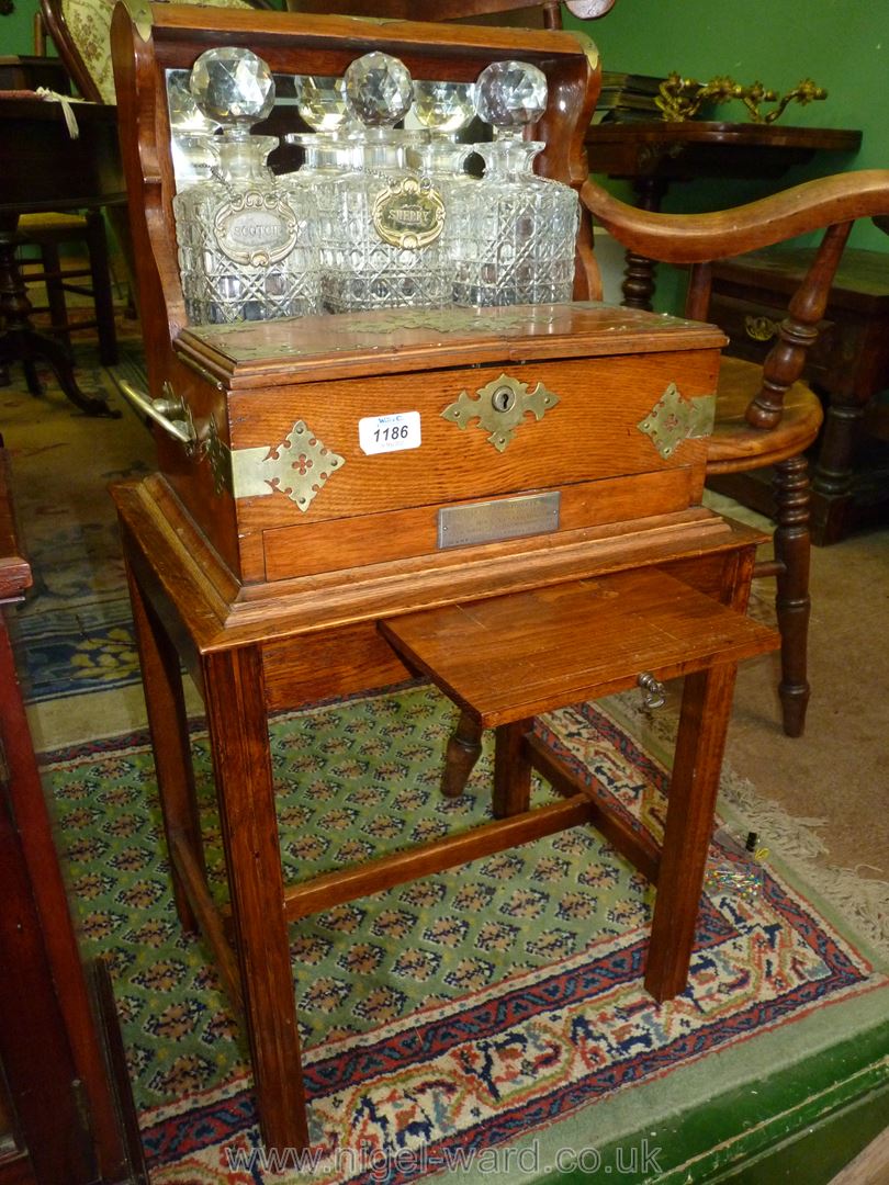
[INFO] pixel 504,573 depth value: 100.0 cm.
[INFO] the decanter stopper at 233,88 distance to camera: 98.4 cm.
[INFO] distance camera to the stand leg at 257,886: 99.9 cm.
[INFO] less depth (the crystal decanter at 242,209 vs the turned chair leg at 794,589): The crystal decanter.
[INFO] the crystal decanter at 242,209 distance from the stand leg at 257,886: 47.8 cm.
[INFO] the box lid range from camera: 94.8 cm.
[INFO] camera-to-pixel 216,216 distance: 98.3 cm.
